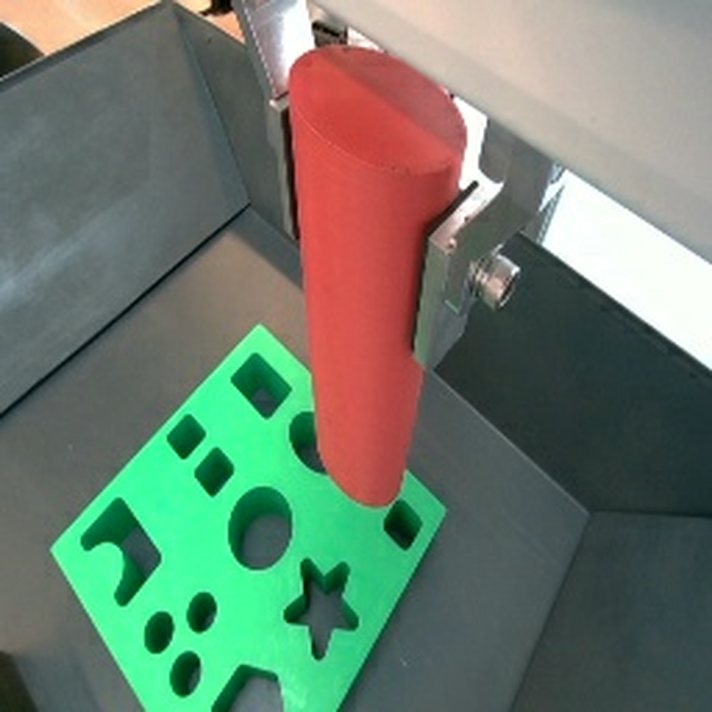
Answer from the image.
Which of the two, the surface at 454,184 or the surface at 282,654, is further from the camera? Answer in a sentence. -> Depth comparison of the surface at 454,184 and the surface at 282,654: the farther is the surface at 282,654.
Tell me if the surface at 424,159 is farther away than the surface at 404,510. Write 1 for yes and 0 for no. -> 0
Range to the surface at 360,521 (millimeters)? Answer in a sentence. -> The surface at 360,521 lies at roughly 359 millimeters from the camera.
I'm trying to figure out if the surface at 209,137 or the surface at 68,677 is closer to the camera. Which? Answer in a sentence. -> Between the surface at 209,137 and the surface at 68,677, the one that comes first in depth is the surface at 68,677.
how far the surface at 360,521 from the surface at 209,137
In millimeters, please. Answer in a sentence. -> The vector from the surface at 360,521 to the surface at 209,137 has a length of 424 millimeters.
